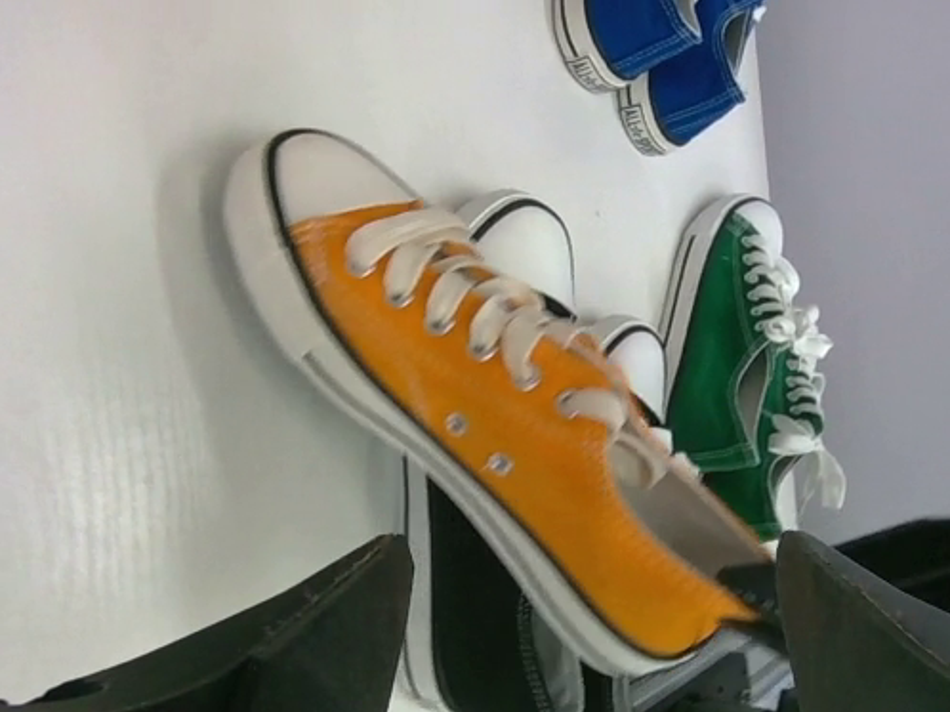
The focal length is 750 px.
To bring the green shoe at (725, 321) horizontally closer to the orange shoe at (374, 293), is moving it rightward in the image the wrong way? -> Yes
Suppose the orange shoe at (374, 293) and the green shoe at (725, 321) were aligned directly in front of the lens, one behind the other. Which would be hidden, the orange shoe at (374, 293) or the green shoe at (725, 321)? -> The green shoe
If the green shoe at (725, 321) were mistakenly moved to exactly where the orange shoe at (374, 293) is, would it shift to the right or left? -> Left
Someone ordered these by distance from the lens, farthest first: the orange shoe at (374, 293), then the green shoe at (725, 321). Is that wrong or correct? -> Wrong
